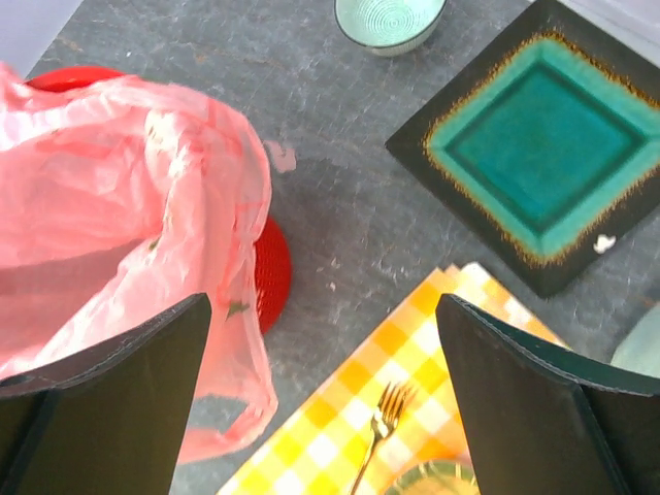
Prompt: Moving the square green plate at x=537, y=144 away from the photo's centre by pushing: which side is the pusher on, right or left?
Response: left

Prompt: Rotate the picture 90 degrees anticlockwise: which edge, top or bottom, is the square green plate at x=537, y=144 now closer to?
Response: top

